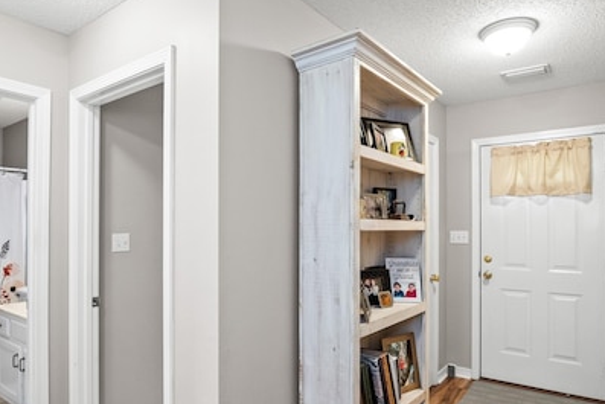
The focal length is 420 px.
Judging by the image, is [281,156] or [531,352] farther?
[531,352]

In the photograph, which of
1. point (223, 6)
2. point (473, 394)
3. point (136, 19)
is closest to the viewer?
point (223, 6)

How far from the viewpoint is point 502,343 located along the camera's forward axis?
11.6 ft

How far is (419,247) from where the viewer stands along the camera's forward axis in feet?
7.80

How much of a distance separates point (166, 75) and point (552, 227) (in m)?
3.08

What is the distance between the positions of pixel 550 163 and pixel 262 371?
2.88m

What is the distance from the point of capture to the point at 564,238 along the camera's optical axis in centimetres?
332

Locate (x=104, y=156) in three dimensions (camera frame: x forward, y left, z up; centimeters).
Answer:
(251, 116, 26)

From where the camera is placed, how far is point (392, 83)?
83.0 inches

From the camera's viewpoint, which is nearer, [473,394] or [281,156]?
[281,156]

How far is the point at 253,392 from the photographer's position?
1.71 m

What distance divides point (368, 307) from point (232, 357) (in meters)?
0.69

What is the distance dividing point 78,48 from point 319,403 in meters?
2.25

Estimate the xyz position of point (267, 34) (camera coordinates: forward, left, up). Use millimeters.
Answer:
(1911, 152, 725)

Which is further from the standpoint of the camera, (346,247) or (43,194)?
(43,194)

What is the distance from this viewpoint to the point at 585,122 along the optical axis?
3.29m

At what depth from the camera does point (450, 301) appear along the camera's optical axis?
3778mm

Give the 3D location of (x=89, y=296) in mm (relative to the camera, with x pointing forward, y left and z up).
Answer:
(2299, 1169, -524)

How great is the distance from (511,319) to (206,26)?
10.6ft

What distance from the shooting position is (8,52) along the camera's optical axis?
2244 mm

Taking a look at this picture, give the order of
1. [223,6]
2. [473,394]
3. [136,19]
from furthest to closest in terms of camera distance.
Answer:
[473,394], [136,19], [223,6]

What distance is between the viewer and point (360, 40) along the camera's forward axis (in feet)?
5.92

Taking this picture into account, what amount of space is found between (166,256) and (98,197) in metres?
0.84
